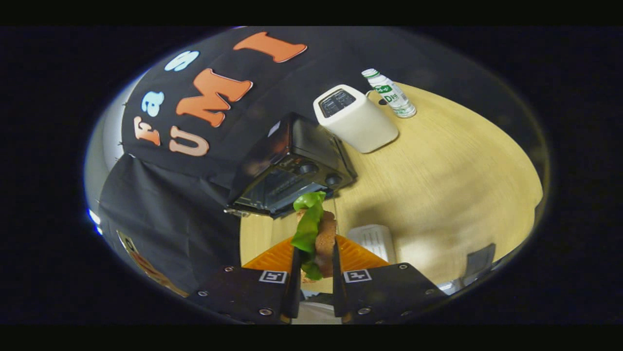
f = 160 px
Prompt: Would point (373, 168) be more than 600 mm from the camera in this shot? Write 1 for yes and 0 for no.
Response: 0

Prompt: Would point (398, 116) be more than 150 mm from the camera in this shot? Write 1 for yes and 0 for no.
Response: 1

Prompt: Would point (211, 131) be more than 300 mm from the camera in this shot? Write 1 for yes and 0 for no.
Response: 1

Prompt: Would point (280, 230) be more than 1000 mm from the camera in this shot? Write 1 for yes and 0 for no.
Response: 0

Prompt: Would point (344, 222) be more than 700 mm from the camera in this shot? Write 1 for yes and 0 for no.
Response: 0

Prompt: Would point (370, 158) be more than 300 mm from the camera in this shot? Write 1 for yes and 0 for no.
Response: 1

